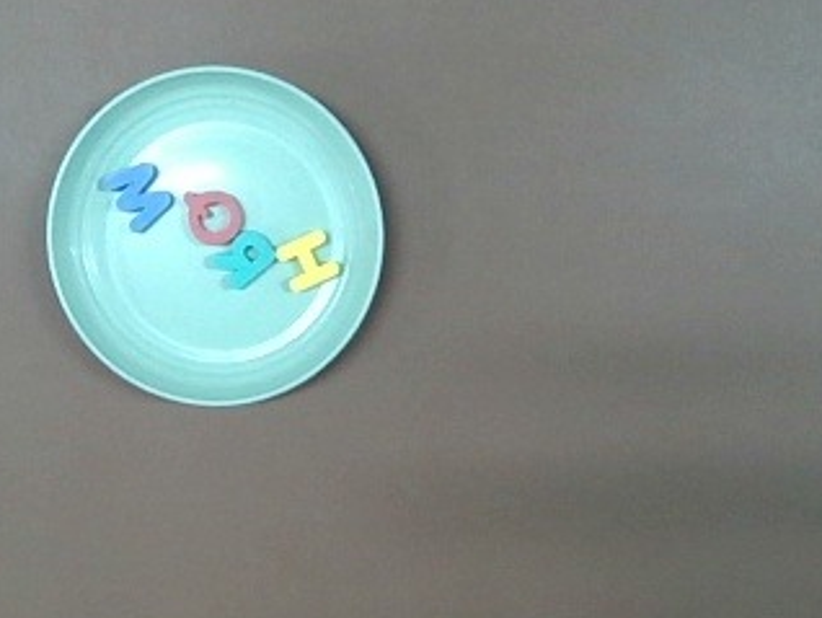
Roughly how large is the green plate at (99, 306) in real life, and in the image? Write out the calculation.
Physical size ~ 19.9 cm
Edges: (215, 68), (215, 404)
Apparent size = 404 - 68 = 336 px
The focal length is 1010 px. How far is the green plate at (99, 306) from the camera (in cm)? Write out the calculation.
Distance from the camera = focal length * physical size / apparent size = 1010 * 19.9 / 336 = 59.8 cm
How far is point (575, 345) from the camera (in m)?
0.615
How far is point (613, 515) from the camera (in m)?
0.630
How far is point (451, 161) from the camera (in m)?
0.603
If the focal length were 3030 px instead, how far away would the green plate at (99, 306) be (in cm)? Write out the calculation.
Distance from the camera = focal length * physical size / apparent size = 3030 * 19.9 / 336 = 179.5 cm
